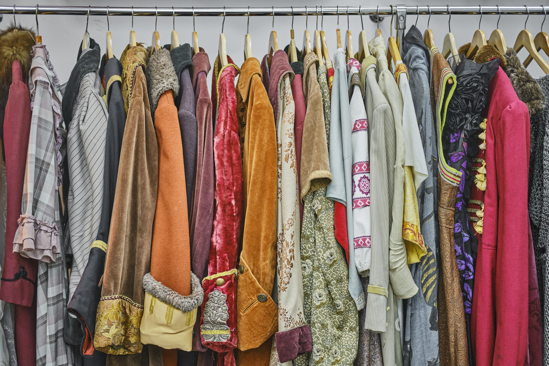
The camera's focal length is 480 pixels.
Input: the garment cuff located at 219,311, width
Roughly is fine.
Output: It measures about 0.07 m.
Input: Determine whether the wooden hanger located at 223,44 or the garment cuff located at 219,311 is closer to the camera.
Output: the garment cuff
Input: The garment cuff located at 219,311 — how long is it? Roughly is fine.
Output: Roughly 0.16 m.
